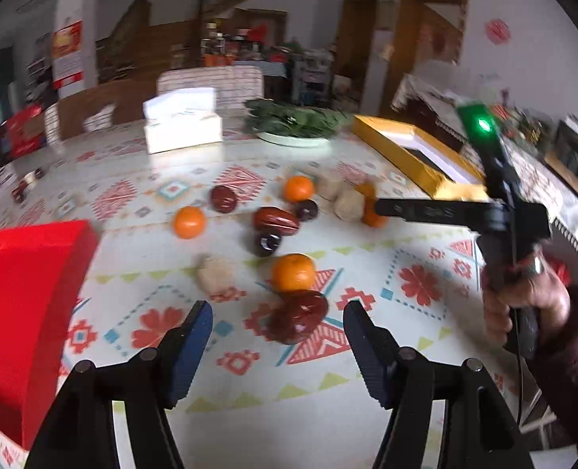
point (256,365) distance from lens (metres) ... 0.151
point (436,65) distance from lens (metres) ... 1.210
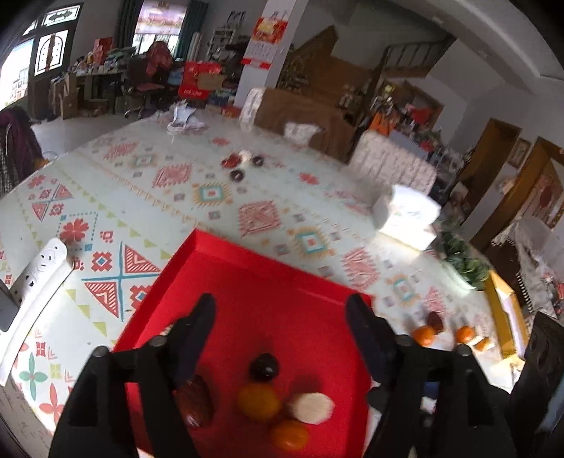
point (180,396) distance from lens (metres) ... 0.117
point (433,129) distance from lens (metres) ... 3.410
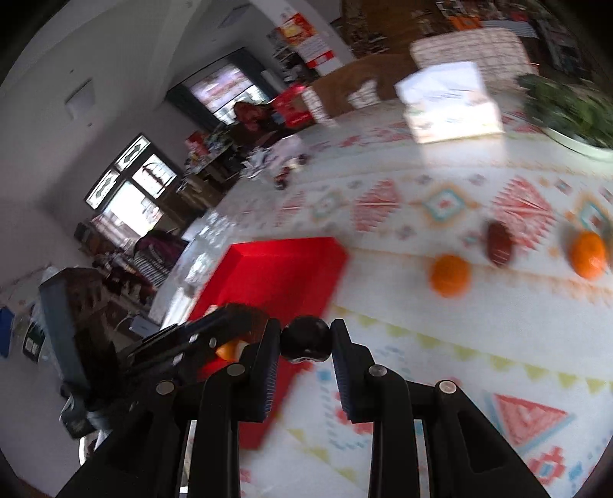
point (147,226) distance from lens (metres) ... 4.081
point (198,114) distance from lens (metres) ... 4.280
